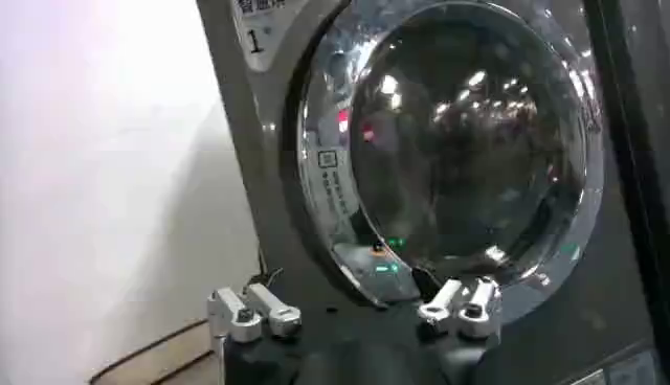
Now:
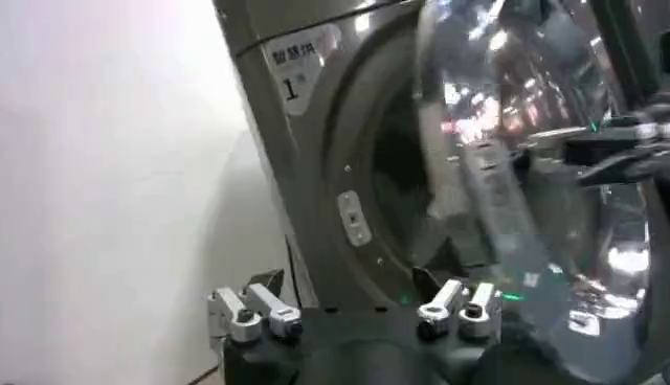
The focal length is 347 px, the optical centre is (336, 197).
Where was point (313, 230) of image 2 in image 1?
[268, 197]
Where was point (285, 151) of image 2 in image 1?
[244, 109]
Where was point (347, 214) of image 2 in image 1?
[305, 184]
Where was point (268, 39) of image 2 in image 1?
out of view
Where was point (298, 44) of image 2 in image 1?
out of view
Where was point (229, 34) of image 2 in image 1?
out of view
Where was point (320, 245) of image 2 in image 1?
[274, 213]
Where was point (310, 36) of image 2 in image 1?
out of view
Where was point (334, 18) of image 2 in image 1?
out of view
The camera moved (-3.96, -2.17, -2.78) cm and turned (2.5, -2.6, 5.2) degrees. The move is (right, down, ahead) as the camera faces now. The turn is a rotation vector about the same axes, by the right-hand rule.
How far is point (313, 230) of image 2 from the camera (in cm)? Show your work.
Match in image 1: (268, 197)
Lens distortion: small
With the camera's turn undone = (268, 197) rotated by (-2.5, 2.6, -5.2) degrees = (285, 217)
Disparity in x = 285 - 313 = -28 px
Pixels from centre = 285 - 336 = -51 px
Depth = (focal length * move right - pixels from centre * move ahead) / disparity = (347 * (-3.96) - (-51) * (-2.78)) / (-28) = (-1374.12 - 141.78) / (-28) = -1515.9 / (-28) = 54.1 cm
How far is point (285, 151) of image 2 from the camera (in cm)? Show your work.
Match in image 1: (244, 109)
Lens distortion: small
With the camera's turn undone = (244, 109) rotated by (-2.5, 2.6, -5.2) degrees = (255, 134)
Disparity in x = 255 - 285 = -30 px
Pixels from centre = 255 - 336 = -81 px
Depth = (focal length * move right - pixels from centre * move ahead) / disparity = (347 * (-3.96) - (-81) * (-2.78)) / (-30) = (-1374.12 - 225.18) / (-30) = -1599.3 / (-30) = 53.3 cm
